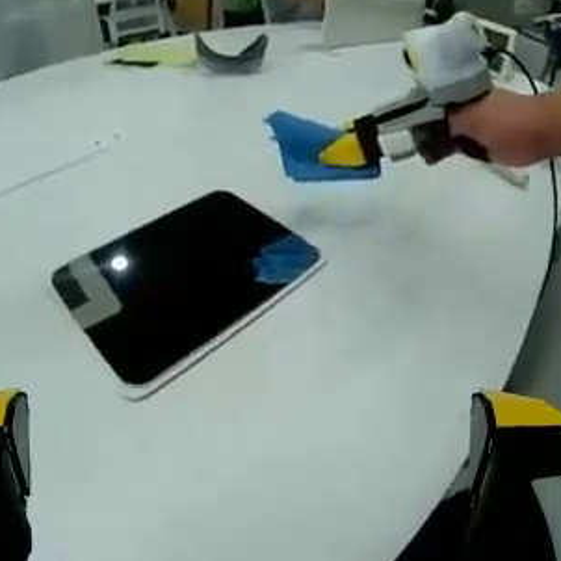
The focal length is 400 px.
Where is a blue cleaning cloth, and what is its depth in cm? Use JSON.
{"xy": [301, 140], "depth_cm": 37.7}
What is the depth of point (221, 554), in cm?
18.1
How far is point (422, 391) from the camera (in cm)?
27.6
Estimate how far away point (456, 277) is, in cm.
37.6
